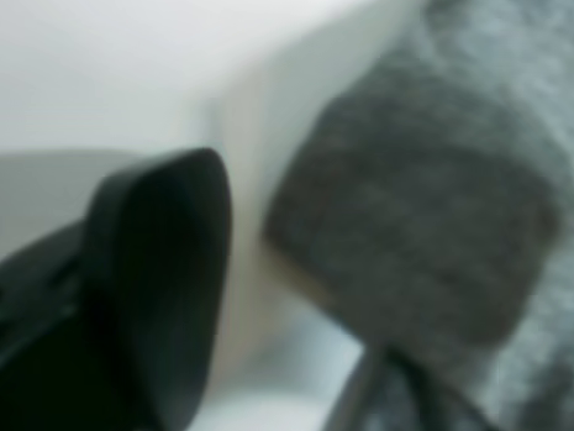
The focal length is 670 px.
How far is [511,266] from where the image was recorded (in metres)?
0.117

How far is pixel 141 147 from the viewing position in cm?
12.0

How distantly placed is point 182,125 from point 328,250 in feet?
0.109

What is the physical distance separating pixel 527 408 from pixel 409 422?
0.022 meters

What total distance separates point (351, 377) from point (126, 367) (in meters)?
0.053

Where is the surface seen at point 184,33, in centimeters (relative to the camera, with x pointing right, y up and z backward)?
(-1.6, 3.1, -12.2)

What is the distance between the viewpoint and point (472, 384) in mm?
113

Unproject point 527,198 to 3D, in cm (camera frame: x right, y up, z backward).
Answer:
(4.4, 0.3, -11.8)

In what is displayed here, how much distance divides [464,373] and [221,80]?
6.7 cm

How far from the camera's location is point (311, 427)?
0.123m

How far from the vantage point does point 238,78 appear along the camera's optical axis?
124mm

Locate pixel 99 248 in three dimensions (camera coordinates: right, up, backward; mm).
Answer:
(-19, -4, -78)

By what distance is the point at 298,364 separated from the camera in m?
0.123

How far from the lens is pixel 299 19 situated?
0.127 metres

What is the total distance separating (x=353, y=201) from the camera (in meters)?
0.124

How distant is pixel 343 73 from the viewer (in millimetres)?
129

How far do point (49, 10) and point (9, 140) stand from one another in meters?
0.022

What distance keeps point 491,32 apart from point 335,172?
4.5cm
